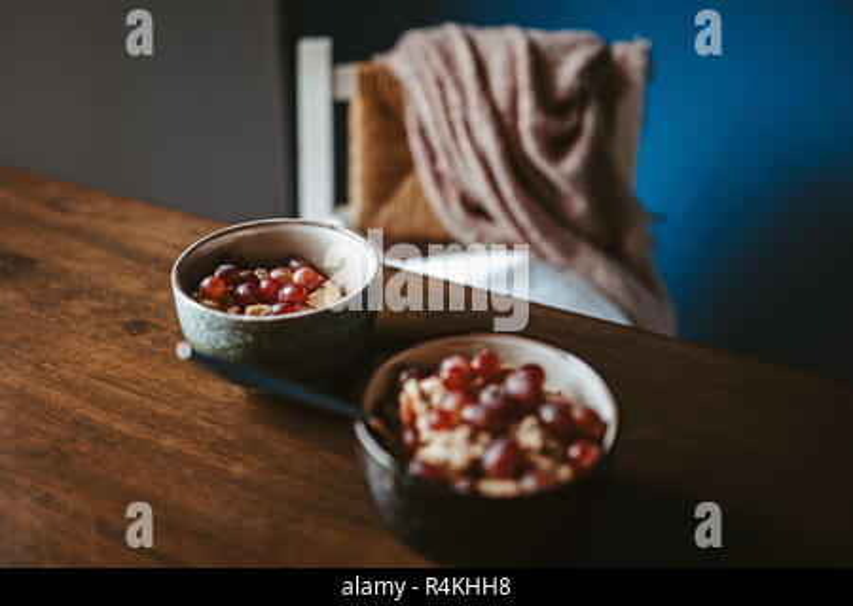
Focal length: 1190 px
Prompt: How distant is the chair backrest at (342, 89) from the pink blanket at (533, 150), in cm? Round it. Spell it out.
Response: Twenty-three centimetres.

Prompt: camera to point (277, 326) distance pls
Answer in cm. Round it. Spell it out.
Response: Seventy-nine centimetres.

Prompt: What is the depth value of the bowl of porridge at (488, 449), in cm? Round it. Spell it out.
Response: Seventy centimetres.

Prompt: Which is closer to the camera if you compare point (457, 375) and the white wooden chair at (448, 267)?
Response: Point (457, 375).

